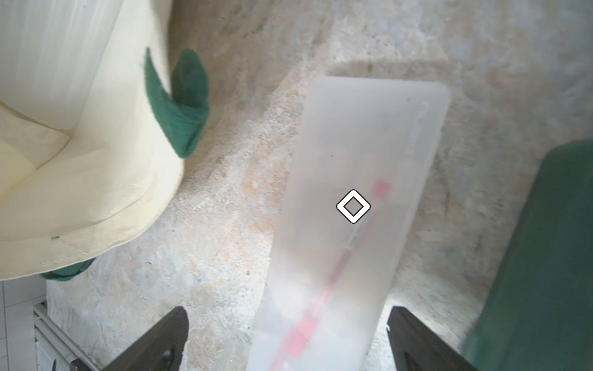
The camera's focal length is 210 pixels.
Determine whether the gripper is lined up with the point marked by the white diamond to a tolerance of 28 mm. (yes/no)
No

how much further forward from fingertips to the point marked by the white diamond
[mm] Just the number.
51

